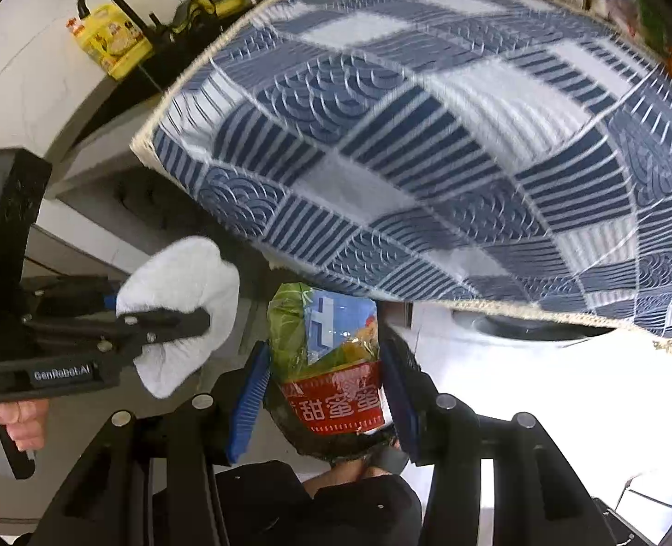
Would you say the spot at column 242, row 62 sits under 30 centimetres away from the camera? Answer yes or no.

Yes

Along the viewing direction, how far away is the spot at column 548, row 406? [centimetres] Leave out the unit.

68.0

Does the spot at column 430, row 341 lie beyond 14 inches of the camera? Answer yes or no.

Yes

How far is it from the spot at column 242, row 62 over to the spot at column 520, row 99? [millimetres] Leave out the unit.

213

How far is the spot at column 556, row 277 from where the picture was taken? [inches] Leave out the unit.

8.7

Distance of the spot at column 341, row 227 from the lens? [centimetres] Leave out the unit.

26.4

